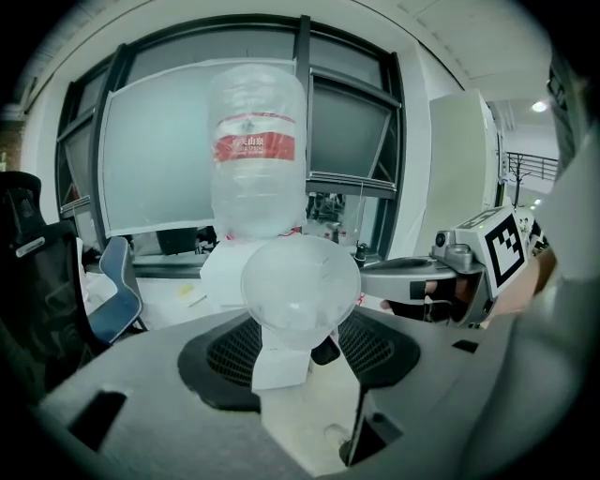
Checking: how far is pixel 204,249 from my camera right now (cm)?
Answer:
About 169.0 cm
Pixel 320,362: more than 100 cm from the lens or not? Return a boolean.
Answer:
False
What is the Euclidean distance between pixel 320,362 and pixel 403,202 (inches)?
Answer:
About 52.7 in
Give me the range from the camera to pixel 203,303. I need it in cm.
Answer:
About 68.8 cm
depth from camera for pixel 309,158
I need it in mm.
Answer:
About 852 mm
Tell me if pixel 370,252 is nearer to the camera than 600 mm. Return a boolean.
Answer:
False
